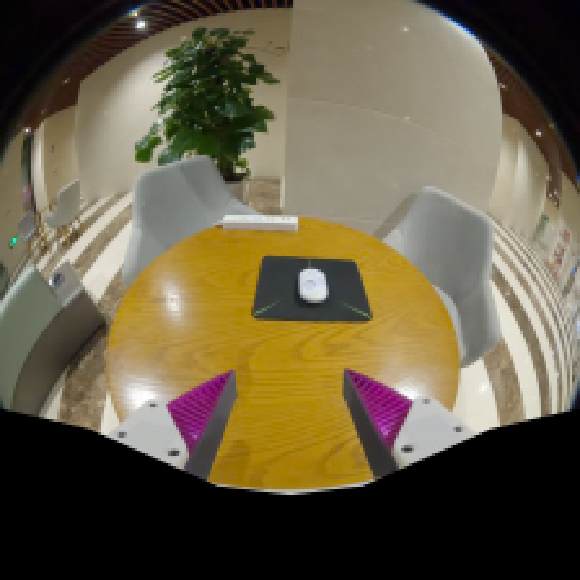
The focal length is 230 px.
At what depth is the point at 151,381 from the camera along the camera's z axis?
0.321 metres

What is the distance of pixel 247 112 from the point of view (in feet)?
3.508

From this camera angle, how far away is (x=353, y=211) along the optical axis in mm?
1137

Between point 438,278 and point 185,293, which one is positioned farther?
point 438,278

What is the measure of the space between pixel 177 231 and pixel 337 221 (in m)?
0.883

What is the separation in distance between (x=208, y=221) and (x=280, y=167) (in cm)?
253.0

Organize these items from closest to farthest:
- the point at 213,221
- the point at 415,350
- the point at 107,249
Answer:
the point at 415,350 → the point at 213,221 → the point at 107,249

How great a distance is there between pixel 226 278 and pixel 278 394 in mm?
298

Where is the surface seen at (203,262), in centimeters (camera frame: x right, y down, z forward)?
(-22.6, -6.8, 55.6)

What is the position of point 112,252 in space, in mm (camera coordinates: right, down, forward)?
(-1925, -398, 1856)

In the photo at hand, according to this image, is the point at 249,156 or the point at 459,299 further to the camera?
the point at 249,156

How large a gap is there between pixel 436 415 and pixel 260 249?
57.3 centimetres

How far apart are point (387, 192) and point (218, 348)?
1115 mm

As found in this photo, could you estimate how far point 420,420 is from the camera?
77 millimetres

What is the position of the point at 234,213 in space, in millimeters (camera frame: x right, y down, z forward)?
(-290, -392, 1107)

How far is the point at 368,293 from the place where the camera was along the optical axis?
503mm

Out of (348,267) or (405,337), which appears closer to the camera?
(405,337)

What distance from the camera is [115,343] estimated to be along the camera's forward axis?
0.361 meters

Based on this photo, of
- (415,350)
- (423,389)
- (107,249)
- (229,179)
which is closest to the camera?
(423,389)

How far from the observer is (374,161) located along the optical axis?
3.066 ft

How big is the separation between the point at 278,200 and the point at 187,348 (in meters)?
2.597

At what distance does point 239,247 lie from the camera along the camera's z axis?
60.9cm

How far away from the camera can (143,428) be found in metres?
0.069
